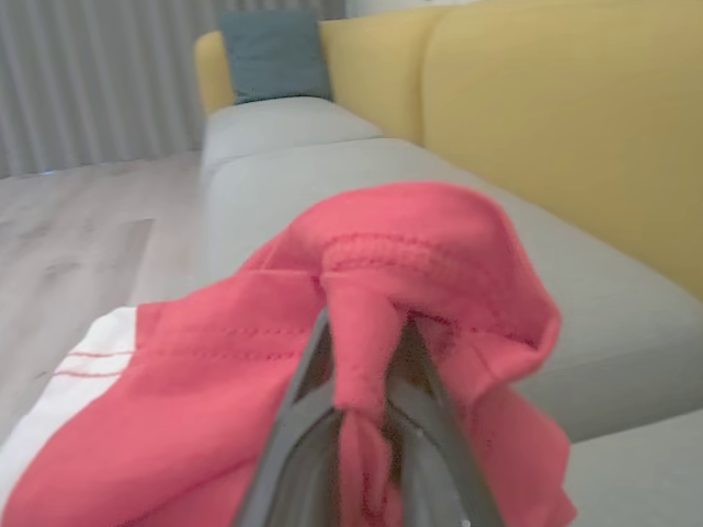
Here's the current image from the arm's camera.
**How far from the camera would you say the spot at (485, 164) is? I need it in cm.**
approx. 115cm

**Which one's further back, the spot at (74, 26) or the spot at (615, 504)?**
the spot at (74, 26)

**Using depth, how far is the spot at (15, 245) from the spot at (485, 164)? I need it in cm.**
approx. 180cm

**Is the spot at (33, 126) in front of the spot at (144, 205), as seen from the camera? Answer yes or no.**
no

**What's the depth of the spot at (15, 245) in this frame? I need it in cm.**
approx. 204cm

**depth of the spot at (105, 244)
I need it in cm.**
approx. 197cm

